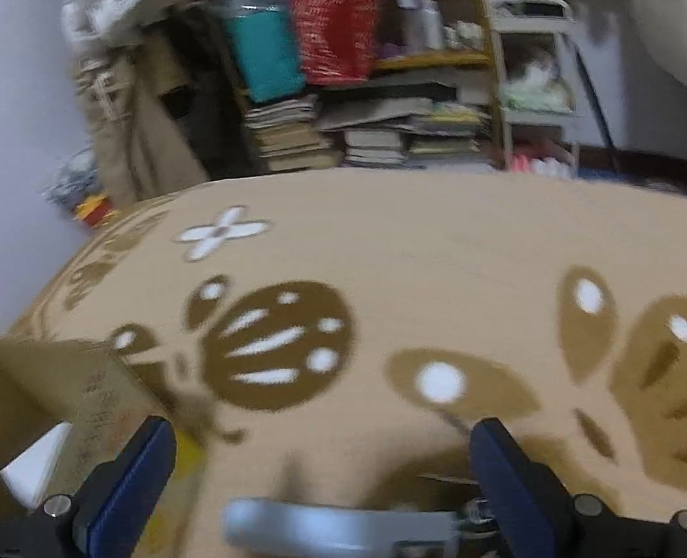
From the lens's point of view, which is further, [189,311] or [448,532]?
[189,311]

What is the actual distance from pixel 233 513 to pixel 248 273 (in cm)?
21.6

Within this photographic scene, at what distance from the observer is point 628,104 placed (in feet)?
3.148

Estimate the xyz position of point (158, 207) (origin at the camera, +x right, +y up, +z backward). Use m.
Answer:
(-0.283, 0.115, -0.569)

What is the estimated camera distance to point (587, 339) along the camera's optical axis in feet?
0.737

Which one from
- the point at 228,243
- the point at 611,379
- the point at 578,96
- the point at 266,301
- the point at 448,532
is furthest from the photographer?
the point at 578,96

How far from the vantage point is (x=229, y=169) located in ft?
4.081

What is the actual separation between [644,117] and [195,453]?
4.759 ft

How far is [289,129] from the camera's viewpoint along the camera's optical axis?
107.7cm

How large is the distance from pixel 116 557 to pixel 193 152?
124.7 cm

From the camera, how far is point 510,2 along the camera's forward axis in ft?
2.324

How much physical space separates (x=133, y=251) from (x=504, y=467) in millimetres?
475

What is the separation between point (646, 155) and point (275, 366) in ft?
4.588

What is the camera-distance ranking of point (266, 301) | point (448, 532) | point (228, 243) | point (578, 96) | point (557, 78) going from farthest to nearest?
point (578, 96)
point (557, 78)
point (228, 243)
point (266, 301)
point (448, 532)

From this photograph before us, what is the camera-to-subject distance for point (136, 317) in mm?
336

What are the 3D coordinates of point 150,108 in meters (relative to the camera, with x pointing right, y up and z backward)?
(-0.544, 0.502, -0.992)

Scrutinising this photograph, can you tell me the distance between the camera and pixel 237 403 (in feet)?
0.818

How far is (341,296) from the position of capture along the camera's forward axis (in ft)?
0.990

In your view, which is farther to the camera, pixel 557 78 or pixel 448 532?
pixel 557 78

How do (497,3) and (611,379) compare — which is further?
(497,3)

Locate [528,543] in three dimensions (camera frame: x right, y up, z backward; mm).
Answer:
(40, -55, -65)

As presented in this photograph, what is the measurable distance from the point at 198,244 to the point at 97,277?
0.531ft

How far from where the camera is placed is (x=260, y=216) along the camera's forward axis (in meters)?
0.423
